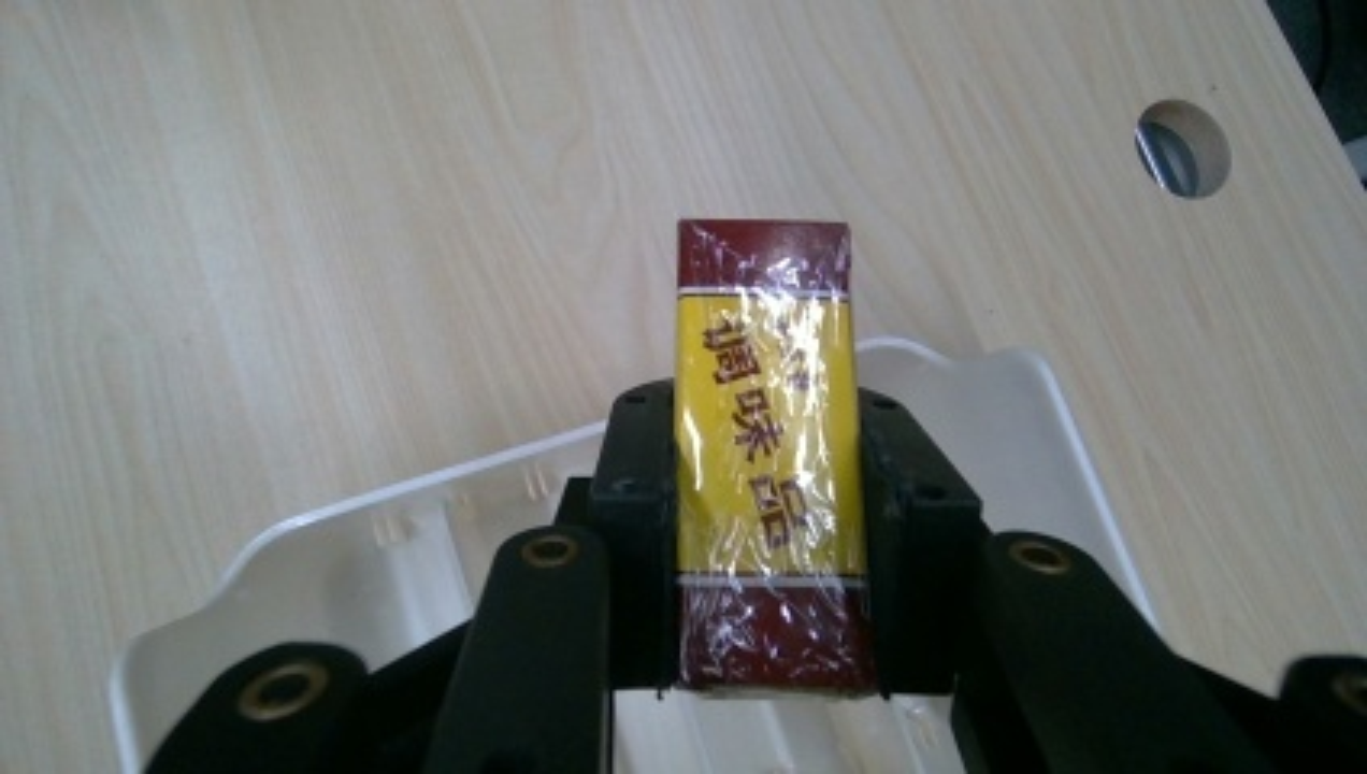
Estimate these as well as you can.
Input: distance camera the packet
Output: 3.1 inches
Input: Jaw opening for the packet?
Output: 0.8 inches
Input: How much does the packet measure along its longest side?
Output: 2.3 inches
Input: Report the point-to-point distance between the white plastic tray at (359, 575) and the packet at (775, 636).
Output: 7.8 inches
